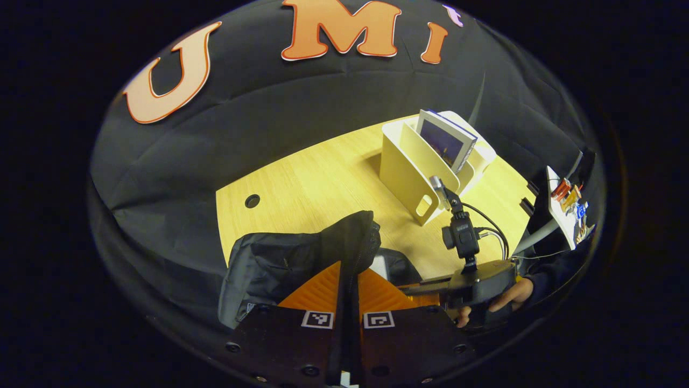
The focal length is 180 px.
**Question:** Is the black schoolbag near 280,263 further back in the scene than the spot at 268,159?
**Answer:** No.

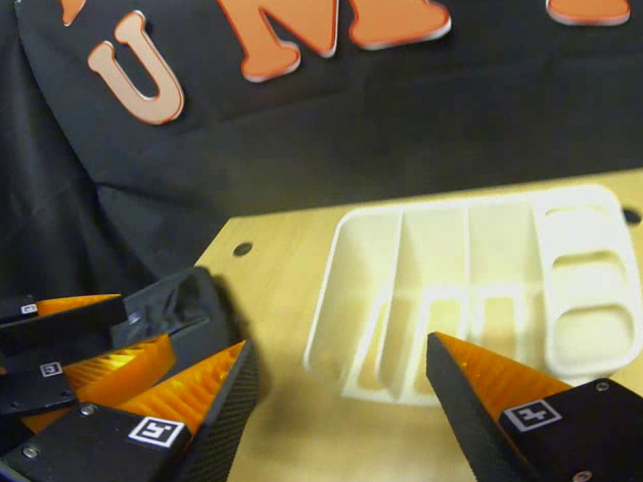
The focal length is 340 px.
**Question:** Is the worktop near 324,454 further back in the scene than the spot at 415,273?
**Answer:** No.

